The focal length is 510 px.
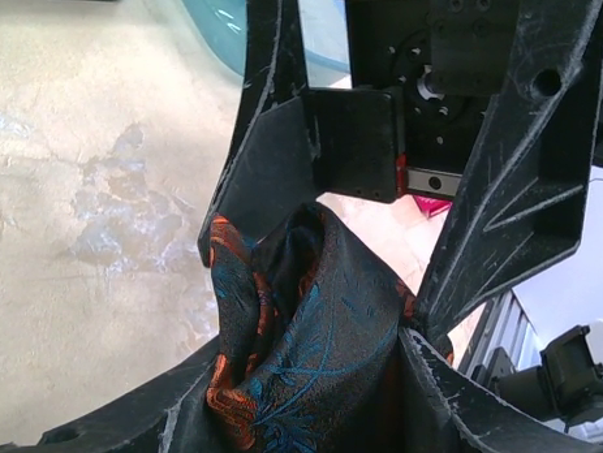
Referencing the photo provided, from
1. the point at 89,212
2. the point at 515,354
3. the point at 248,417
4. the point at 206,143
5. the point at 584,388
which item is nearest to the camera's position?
the point at 248,417

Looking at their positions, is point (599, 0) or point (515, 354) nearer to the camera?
point (599, 0)

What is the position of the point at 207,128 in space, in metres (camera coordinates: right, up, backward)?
(-0.074, 0.078, -0.417)

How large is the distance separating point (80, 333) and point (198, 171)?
15.9 cm

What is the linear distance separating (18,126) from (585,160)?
28.1 centimetres

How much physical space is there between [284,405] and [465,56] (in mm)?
137

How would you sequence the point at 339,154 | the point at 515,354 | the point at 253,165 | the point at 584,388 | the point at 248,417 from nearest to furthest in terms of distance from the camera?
1. the point at 248,417
2. the point at 253,165
3. the point at 339,154
4. the point at 584,388
5. the point at 515,354

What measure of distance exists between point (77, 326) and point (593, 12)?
255mm

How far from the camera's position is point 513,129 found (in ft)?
0.463

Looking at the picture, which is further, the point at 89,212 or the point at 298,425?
the point at 89,212

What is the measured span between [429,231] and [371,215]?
0.147 meters

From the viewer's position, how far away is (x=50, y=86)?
0.321 meters

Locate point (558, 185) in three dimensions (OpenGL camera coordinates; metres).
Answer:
(0.087, 0.014, -0.165)

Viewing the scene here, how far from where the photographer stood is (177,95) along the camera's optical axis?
1.337 feet

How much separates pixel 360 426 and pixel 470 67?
0.426 feet

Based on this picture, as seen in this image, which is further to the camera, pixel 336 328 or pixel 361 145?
pixel 361 145

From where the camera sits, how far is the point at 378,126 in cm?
21.5

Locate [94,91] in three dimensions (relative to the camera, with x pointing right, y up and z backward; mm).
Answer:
(-133, 87, -345)

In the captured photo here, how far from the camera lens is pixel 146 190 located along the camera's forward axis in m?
0.338

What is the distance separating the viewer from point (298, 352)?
0.107m

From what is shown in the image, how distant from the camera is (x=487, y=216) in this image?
14.4 centimetres

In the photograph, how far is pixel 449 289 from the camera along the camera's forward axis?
138mm

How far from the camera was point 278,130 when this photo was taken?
0.697ft
